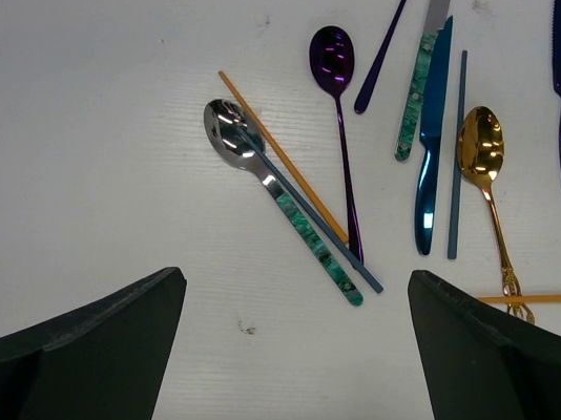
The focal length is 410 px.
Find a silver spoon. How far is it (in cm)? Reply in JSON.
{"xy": [226, 124], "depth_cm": 33.4}
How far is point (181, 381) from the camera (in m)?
0.351
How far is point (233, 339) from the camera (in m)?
0.353
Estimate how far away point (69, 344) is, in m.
0.081
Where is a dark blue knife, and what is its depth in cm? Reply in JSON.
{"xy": [436, 82], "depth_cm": 36.0}
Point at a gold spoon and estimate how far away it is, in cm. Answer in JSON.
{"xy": [480, 135], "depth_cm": 33.5}
